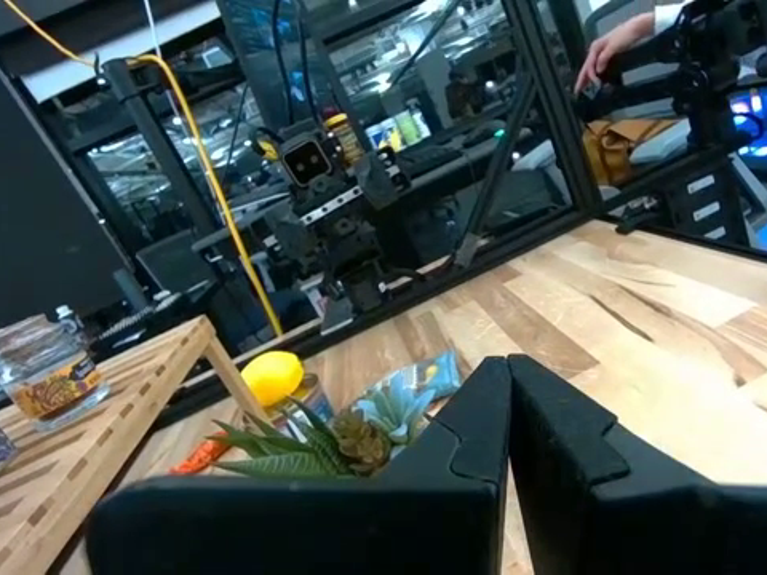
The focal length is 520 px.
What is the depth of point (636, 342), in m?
0.45
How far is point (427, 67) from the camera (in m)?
2.83
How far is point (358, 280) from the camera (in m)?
0.75
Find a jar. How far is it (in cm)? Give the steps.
Location: (53, 384)
Edges: (13, 324), (75, 417)
Size in the image = sqrt((75 - 13)^2 + (417 - 324)^2) = 112 px
True size: about 6.2 cm
Depth = focal length * true size / size in the image = 520 * 6.2 / 112 = 28.8 cm
